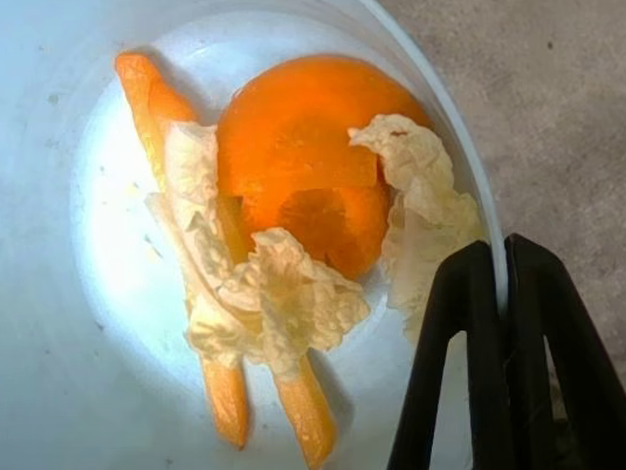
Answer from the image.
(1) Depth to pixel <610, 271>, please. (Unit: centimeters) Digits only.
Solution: 70
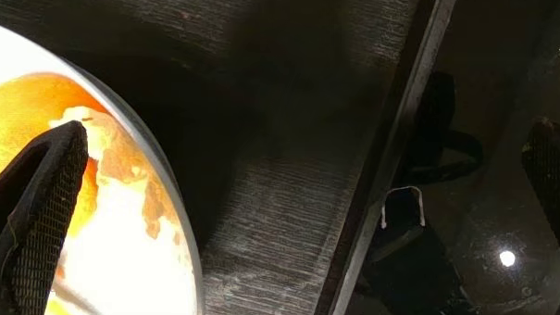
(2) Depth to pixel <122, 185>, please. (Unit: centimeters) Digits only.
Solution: 15
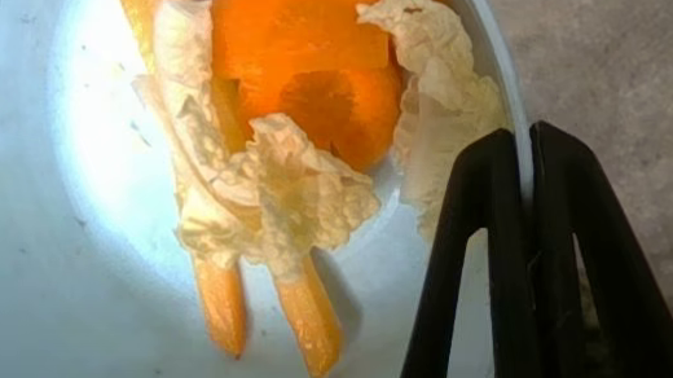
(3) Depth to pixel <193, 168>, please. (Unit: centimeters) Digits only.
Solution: 16
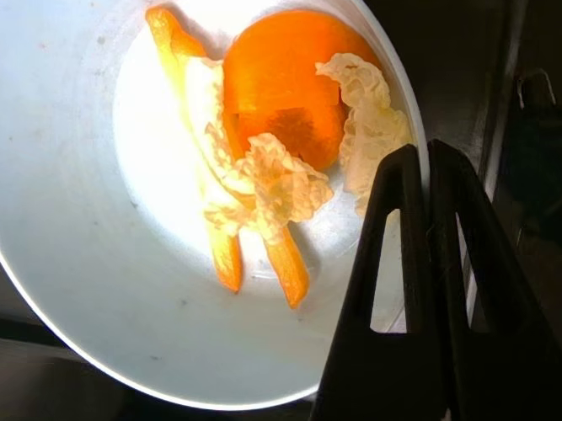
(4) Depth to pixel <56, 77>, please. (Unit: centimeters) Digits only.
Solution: 17
